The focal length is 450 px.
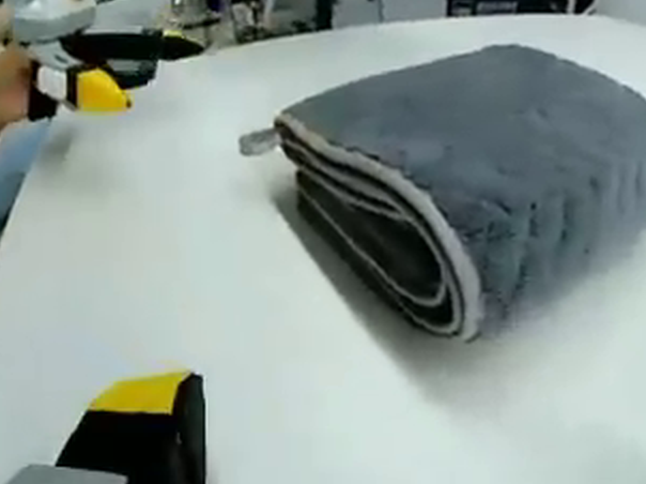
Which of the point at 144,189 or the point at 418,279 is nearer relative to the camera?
the point at 418,279

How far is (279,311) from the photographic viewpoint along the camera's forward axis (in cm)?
19.6

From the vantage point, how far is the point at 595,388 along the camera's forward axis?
0.138 metres

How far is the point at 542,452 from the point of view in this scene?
0.407 ft

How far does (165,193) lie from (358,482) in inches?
8.84

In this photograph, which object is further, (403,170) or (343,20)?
(343,20)

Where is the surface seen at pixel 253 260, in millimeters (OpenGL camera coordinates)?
(-35, -10, -228)

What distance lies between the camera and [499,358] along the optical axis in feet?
0.524

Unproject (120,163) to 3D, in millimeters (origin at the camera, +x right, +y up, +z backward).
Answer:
(-168, 56, -341)

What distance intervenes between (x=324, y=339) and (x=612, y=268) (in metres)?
0.140

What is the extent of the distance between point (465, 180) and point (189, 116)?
33.3 cm

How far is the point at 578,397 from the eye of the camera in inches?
5.39

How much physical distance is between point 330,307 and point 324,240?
4.9cm

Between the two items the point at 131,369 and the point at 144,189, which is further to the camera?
the point at 144,189

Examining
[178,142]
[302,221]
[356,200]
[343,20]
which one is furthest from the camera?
[343,20]

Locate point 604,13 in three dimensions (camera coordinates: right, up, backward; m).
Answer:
(1.725, 1.443, -2.192)

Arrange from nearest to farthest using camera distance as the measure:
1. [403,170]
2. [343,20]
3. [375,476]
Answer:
1. [375,476]
2. [403,170]
3. [343,20]

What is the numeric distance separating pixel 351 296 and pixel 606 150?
0.127 meters

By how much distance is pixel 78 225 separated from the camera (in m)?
0.270

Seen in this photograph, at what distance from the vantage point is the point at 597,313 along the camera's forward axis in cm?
16.6

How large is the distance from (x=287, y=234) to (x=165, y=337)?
0.087 metres

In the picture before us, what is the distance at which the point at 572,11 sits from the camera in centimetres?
205.0

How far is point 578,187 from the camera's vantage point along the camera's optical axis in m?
0.148
